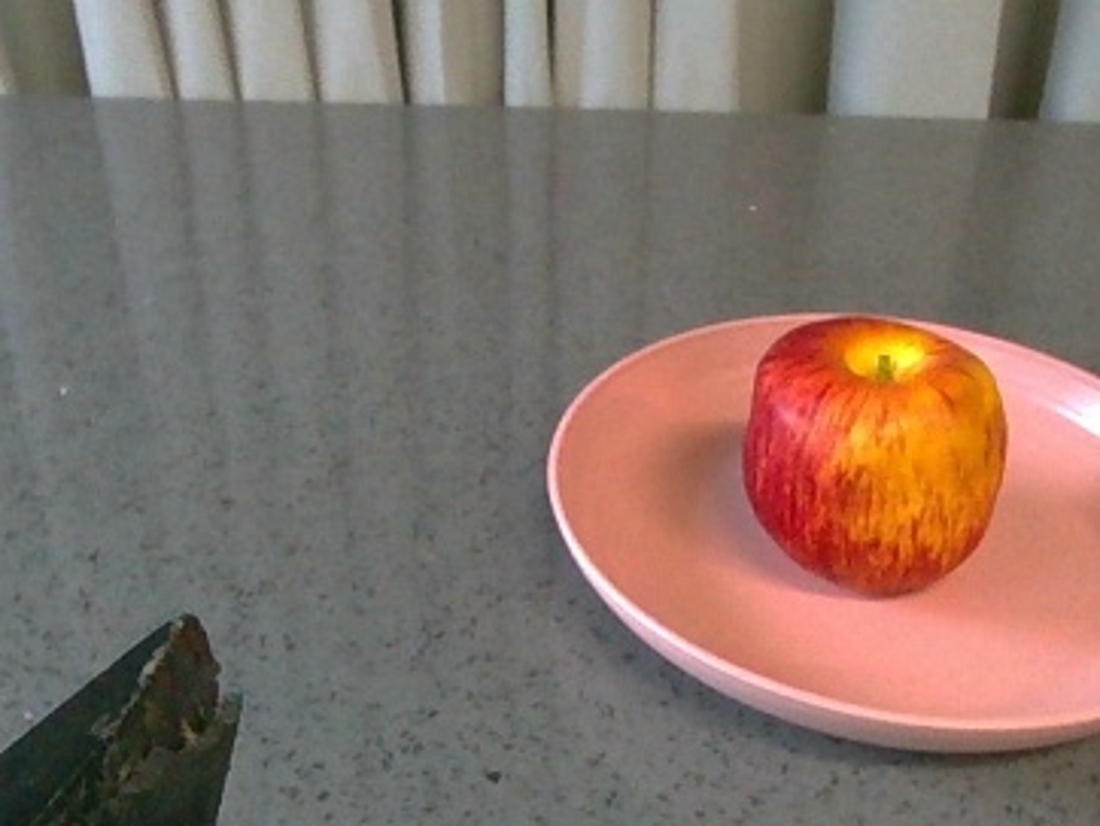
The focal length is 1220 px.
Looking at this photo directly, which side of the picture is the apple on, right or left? right
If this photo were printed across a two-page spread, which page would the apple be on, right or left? right
